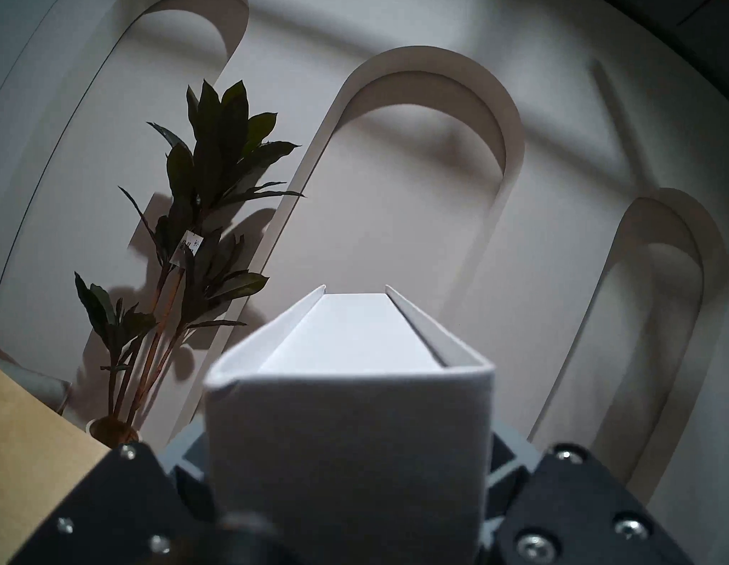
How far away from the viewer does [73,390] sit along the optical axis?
125.8 cm

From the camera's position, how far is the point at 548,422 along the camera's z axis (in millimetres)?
1525

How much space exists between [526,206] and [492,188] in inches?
9.34

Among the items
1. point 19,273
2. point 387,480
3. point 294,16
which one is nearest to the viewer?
point 387,480

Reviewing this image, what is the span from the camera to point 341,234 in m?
1.533

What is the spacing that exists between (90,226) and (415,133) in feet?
5.220

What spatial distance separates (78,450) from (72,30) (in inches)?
82.43

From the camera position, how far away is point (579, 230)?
4.520 feet

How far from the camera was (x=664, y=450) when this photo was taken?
139.6cm

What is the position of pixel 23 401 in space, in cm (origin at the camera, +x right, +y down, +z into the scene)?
(-46.8, 16.2, 38.0)

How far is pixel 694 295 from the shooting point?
1.585 m

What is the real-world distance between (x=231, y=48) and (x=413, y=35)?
34.41 inches

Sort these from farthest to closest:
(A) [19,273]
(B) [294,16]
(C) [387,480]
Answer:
1. (A) [19,273]
2. (B) [294,16]
3. (C) [387,480]

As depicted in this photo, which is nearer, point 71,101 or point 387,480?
point 387,480

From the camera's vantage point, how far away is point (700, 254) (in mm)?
1590

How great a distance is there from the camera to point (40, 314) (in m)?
1.465

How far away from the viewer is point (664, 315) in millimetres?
1573

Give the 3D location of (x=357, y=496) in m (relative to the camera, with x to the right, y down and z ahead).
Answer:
(-0.001, 0.039, 0.059)

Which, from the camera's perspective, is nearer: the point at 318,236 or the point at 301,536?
the point at 301,536

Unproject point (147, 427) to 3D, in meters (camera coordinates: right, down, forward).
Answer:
(-0.879, 0.583, 1.281)

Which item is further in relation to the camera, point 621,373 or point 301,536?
point 621,373

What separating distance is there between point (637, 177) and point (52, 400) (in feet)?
8.766

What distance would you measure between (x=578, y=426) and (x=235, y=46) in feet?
8.069
